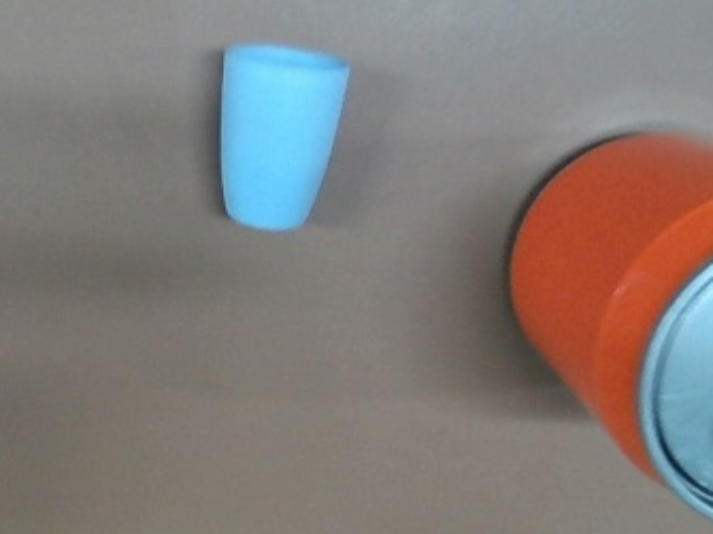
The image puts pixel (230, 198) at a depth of 52.8 cm.
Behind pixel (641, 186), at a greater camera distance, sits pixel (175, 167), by 8.2 cm.
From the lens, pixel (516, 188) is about 58.0 cm away.
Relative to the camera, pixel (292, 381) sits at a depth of 61.0 cm.
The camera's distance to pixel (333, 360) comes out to 60.8 cm.
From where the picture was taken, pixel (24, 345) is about 58.5 cm away.
